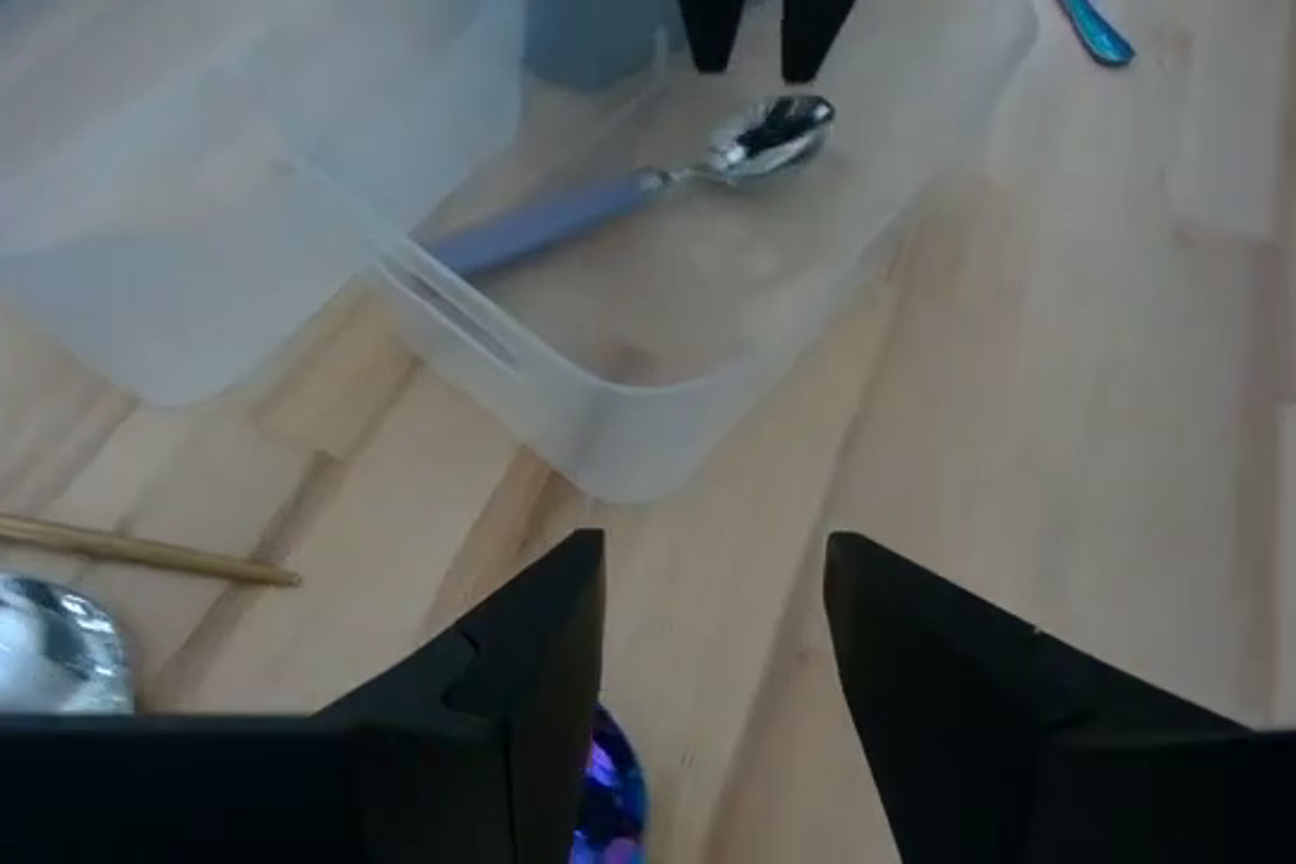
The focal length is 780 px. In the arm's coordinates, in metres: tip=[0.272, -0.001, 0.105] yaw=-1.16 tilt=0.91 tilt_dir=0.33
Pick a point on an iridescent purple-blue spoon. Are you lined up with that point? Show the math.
Iridescent purple-blue spoon: at (606, 781)
Going straight down, the gripper lands at: (652, 734)
Gap right in the picture ≈ -0.012 m
Gap up in the picture ≈ -0.013 m
Picture right, in the arm's axes = (cos(yaw), sin(yaw)) = (cos(-1.16), sin(-1.16)) = (0.399, -0.917)
Picture up, in the arm's axes = (-sin(yaw), cos(yaw)) = (0.917, 0.399)
Move = gap right × picture right + gap up × picture up = -0.012 × (0.399, -0.917) + (-0.013) × (0.917, 0.399) = (-0.017, 0.006) m
Target = tip + move = (0.272, -0.001) + (-0.017, 0.006) = (0.255, 0.005) m
Length of the move = √((-0.017)² + 0.006²) = 0.018 m
Lined up (within 0.02 m)? 0.018 < 0.02, so yes
